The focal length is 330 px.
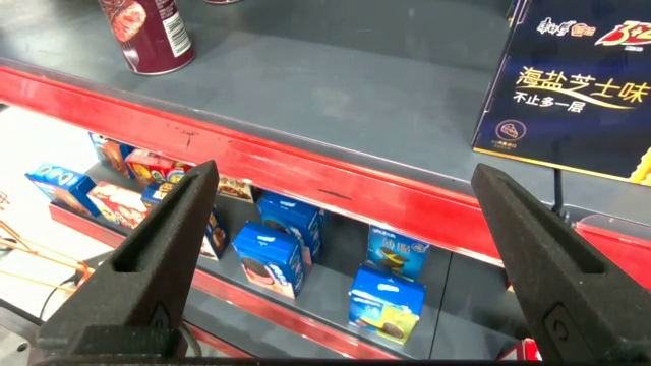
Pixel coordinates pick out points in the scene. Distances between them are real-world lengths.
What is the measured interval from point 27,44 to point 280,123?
0.351m

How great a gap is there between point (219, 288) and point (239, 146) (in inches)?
17.40

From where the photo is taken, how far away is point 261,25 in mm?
388

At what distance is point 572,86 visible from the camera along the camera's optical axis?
18.7cm

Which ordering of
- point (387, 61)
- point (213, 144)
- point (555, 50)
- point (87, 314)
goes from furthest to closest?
point (387, 61)
point (213, 144)
point (555, 50)
point (87, 314)

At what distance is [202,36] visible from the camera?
38.0cm

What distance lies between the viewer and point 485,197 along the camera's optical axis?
11.7 cm

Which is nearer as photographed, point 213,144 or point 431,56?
point 213,144

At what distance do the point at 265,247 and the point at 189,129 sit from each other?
273mm

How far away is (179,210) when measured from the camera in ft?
0.301

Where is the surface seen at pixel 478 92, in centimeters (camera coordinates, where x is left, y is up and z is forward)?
(-13.2, 7.8, 28.4)

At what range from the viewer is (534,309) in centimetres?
9.0

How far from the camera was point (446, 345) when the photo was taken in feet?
1.779

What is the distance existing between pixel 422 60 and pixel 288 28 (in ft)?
0.528

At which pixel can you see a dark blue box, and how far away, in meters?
(580, 86), 0.185 meters

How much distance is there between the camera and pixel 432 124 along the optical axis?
0.259 m

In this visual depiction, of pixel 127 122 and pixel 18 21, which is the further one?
pixel 18 21

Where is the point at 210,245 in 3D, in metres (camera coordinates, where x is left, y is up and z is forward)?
(0.204, -0.112, 0.590)
